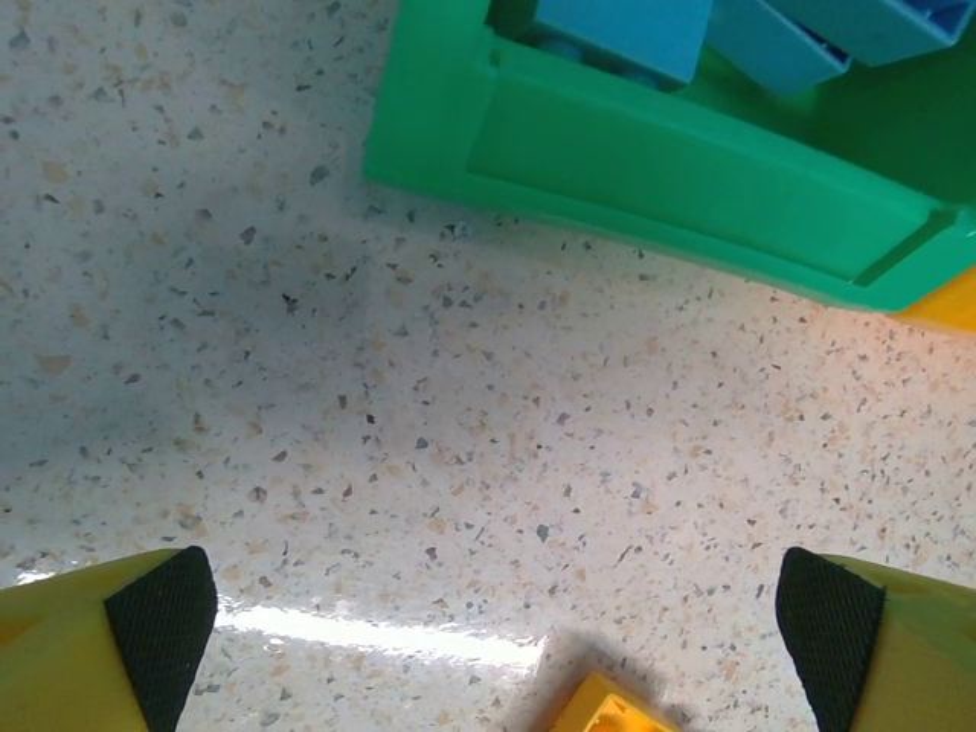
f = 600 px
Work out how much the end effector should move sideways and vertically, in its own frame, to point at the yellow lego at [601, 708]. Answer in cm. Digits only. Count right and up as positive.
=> (+2.5, -6.4)
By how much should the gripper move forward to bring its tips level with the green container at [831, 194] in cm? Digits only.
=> 4.4
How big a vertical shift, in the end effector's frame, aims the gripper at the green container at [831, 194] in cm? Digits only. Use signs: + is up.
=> +5.2
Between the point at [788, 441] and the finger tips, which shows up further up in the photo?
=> The point at [788, 441].
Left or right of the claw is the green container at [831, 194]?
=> right
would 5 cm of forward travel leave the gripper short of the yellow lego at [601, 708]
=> No.
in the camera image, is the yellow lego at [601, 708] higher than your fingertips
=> No.
